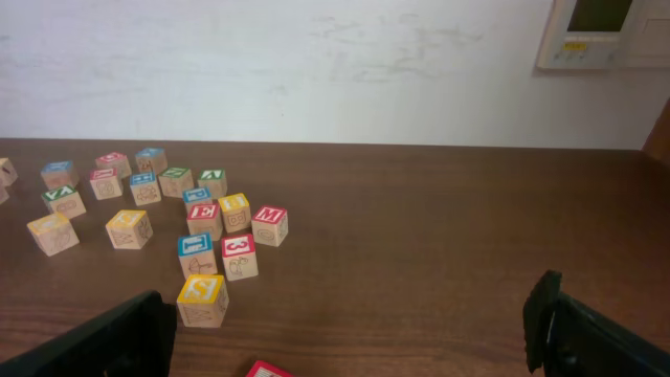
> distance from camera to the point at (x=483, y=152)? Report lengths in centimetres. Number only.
61.1
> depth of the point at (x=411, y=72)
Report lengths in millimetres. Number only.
571
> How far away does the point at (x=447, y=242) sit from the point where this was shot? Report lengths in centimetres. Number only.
38.8
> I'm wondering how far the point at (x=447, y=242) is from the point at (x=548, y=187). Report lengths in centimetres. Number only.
23.1
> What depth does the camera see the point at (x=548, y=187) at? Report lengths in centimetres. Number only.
50.3
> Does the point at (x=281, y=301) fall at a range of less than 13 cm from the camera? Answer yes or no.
No
